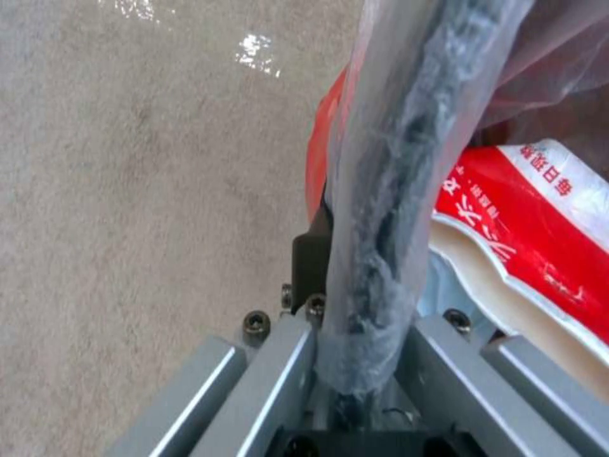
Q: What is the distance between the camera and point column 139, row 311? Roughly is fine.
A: Approximately 40 cm.
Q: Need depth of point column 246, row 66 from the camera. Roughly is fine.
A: About 44 cm.
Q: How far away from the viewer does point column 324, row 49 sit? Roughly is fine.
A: I'd say 46 cm.
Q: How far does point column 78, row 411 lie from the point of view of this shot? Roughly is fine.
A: Depth: 38 cm.
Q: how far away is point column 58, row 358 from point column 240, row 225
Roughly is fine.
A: Around 25 cm.
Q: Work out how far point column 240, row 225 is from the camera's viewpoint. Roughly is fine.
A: Roughly 42 cm from the viewpoint.
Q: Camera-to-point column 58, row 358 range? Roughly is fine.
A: It's 38 cm away.
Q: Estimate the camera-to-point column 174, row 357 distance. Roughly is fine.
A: Roughly 40 cm.
